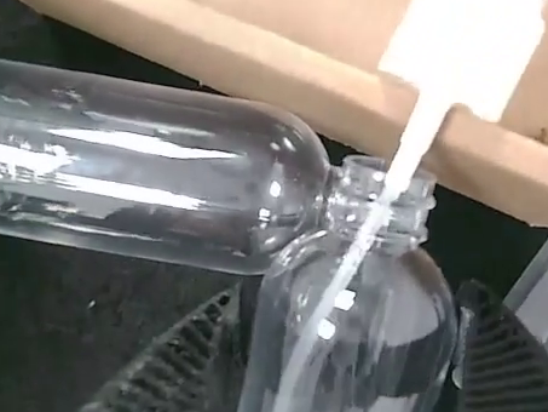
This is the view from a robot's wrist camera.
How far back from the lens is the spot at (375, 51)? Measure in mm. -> Close to 153 mm.
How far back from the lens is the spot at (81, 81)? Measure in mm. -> Approximately 129 mm.
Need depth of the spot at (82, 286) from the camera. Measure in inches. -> Depth: 6.3 in.
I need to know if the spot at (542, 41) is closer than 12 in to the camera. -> Yes.
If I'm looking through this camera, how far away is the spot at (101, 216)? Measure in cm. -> The depth is 12.6 cm.
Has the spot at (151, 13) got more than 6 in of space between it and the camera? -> No.
